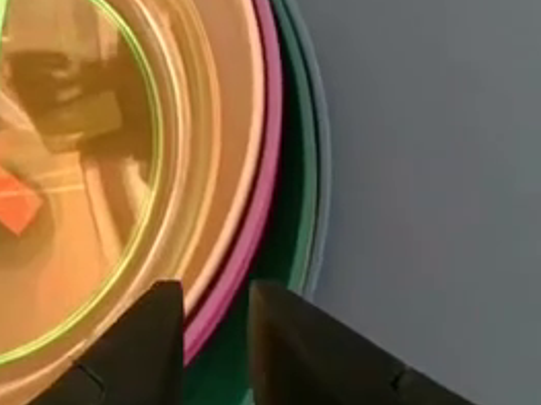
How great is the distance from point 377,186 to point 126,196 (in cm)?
7.4

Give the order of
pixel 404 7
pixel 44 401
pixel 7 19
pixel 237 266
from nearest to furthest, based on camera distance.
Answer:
pixel 44 401
pixel 237 266
pixel 7 19
pixel 404 7

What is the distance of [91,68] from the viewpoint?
180 millimetres

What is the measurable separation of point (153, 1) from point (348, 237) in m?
0.087

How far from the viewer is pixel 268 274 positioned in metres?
0.173

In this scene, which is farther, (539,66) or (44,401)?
(539,66)

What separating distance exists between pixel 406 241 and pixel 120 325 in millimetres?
127

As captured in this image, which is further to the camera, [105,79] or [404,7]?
[404,7]

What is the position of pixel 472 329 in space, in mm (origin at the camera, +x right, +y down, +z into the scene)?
(53, 34, 191)

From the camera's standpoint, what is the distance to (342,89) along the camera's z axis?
0.689 feet

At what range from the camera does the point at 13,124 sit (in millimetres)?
180

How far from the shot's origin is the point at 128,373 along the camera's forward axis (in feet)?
0.232

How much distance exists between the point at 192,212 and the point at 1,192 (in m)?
0.057

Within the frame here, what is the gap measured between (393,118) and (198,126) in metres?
0.066

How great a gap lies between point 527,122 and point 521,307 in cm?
5.2

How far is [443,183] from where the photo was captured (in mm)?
200

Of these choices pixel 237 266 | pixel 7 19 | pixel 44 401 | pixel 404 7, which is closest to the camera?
pixel 44 401

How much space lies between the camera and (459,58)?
0.208 m

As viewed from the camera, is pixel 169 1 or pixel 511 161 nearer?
pixel 169 1

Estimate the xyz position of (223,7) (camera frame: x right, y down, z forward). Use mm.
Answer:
(-12, -48, 165)

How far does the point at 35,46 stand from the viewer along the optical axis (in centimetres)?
18.3

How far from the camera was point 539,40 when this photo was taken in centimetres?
20.7

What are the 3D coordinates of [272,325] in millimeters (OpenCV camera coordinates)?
(0, 17, 91)
